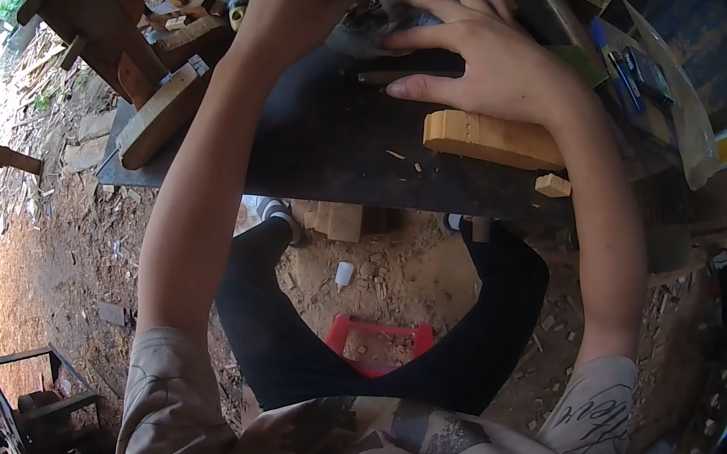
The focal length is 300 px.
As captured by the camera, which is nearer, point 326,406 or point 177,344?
point 177,344

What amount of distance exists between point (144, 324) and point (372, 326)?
0.89 metres

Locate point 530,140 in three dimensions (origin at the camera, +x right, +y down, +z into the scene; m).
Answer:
(0.128, -0.063, 0.192)

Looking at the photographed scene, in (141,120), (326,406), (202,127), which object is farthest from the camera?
(326,406)

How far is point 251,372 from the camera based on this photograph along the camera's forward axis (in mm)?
495

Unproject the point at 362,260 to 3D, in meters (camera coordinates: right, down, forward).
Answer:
(-0.003, 0.116, 1.042)

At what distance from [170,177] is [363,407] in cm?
36.9

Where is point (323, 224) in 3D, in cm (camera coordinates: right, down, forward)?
(-12.6, -0.8, 93.5)

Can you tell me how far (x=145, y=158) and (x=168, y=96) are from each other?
2.74 inches

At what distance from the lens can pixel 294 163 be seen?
23.6 cm

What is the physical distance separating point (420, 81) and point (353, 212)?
0.70 m

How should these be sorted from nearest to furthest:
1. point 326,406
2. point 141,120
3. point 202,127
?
point 202,127 < point 141,120 < point 326,406

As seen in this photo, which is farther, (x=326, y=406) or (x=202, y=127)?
(x=326, y=406)

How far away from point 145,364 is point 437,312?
955 millimetres

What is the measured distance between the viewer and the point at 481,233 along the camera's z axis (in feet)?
1.96

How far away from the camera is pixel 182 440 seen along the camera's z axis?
5.60 inches

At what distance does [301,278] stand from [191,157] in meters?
0.92

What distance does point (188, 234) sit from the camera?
19.1 centimetres

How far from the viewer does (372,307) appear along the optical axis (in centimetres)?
102.6

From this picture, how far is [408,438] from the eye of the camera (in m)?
0.28

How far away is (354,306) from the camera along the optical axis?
1.03 meters

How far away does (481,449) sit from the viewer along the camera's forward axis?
217mm
